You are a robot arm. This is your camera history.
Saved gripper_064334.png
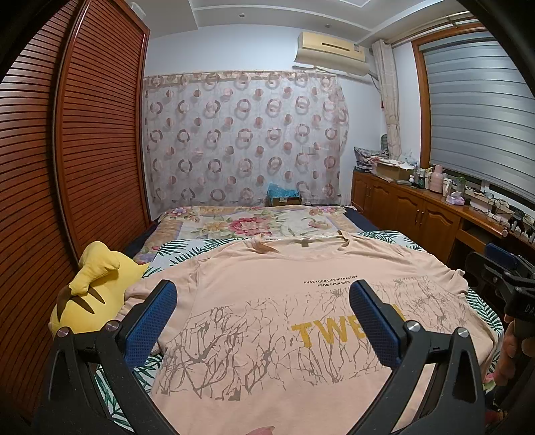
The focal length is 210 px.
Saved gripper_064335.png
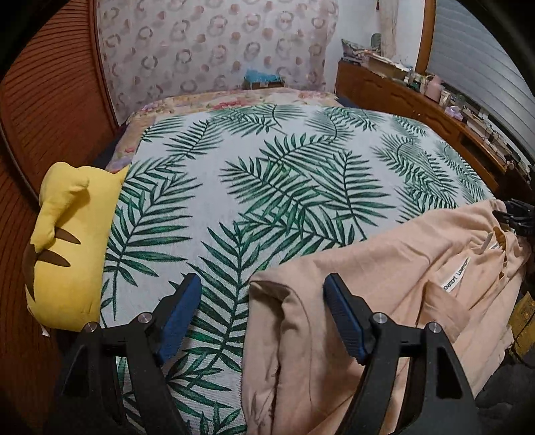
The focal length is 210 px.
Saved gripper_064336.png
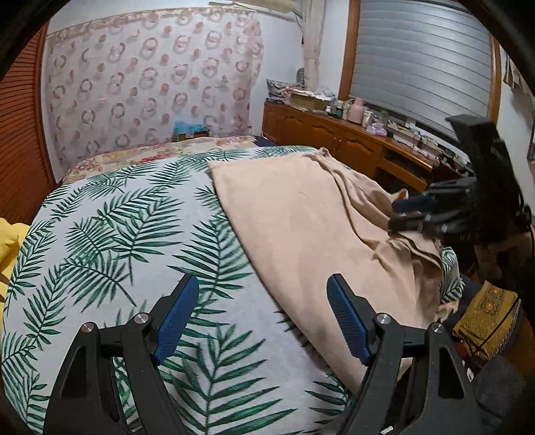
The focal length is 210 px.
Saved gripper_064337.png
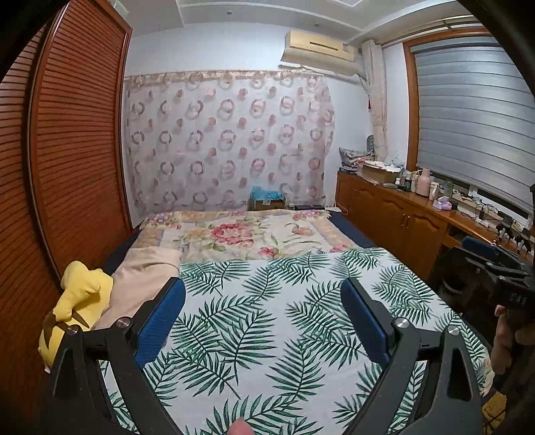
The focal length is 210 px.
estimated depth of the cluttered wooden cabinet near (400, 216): 1.3m.
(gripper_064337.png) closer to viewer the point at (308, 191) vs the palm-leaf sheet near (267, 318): The palm-leaf sheet near (267, 318).
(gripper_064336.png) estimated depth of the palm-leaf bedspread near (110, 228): 0.2m.
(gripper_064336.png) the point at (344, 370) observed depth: 0.1m.
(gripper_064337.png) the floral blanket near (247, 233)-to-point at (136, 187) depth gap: 0.6m.
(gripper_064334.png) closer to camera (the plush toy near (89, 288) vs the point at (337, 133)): The plush toy near (89, 288).
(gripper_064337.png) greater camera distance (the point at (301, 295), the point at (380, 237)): The point at (380, 237).
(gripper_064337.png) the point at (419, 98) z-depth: 1.2m.
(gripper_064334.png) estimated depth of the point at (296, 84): 1.8m.
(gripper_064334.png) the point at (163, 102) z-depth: 1.6m.
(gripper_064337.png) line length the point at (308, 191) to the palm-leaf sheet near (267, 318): 2.0m.
